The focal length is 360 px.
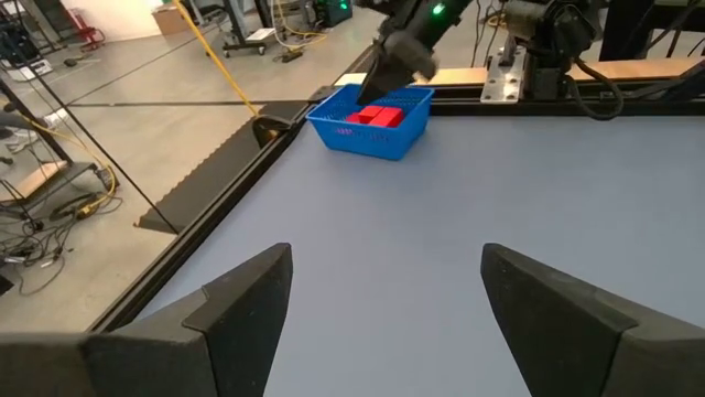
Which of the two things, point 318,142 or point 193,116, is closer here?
point 318,142

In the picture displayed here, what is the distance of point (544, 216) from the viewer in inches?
13.74

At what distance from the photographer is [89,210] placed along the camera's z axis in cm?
219.0

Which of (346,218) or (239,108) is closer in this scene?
(346,218)

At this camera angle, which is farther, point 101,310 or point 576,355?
point 101,310

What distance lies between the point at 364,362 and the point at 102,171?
2834mm

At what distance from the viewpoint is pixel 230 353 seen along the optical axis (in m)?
0.067

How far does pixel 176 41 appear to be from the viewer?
5236 millimetres

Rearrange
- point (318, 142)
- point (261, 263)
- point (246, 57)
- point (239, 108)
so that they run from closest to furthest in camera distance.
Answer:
1. point (261, 263)
2. point (318, 142)
3. point (239, 108)
4. point (246, 57)

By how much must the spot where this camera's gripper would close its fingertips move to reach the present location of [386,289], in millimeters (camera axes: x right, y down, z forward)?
(18, 60, 214)

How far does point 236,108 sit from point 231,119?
0.193 metres

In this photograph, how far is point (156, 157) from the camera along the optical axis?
2621 mm

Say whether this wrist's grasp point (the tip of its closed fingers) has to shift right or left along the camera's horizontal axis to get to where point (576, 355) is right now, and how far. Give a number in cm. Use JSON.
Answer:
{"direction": "right", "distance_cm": 3.2}

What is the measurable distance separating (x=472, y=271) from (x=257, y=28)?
487.0 cm

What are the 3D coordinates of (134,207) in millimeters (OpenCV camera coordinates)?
(-1335, 37, 2144)

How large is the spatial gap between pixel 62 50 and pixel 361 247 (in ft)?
21.527

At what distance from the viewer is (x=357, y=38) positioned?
379.6 centimetres

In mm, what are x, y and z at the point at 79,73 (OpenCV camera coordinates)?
(-3769, -1755, 4822)

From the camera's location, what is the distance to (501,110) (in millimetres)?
498

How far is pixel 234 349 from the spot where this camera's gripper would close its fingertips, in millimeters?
54

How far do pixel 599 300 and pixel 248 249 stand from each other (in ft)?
1.233

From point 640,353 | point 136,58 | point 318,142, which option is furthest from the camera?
point 136,58

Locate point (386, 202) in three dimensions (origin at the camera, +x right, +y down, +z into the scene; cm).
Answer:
(3.6, 0.1, 41.5)

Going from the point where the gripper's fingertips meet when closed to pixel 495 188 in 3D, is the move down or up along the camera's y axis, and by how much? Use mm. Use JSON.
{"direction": "up", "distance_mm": 34}

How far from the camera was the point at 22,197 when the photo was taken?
2139mm

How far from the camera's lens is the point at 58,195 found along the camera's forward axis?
2389 mm

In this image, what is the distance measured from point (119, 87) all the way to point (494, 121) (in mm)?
4975
